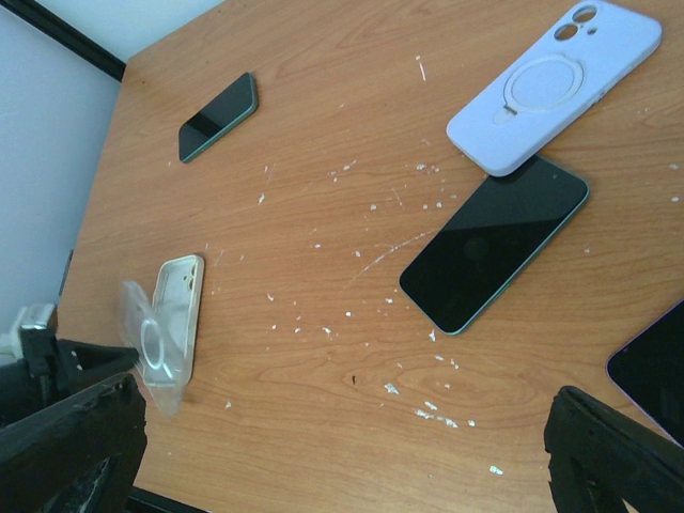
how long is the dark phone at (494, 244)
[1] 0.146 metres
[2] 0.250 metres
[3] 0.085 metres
1
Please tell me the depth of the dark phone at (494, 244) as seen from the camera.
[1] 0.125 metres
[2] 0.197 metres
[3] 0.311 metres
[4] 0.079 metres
3
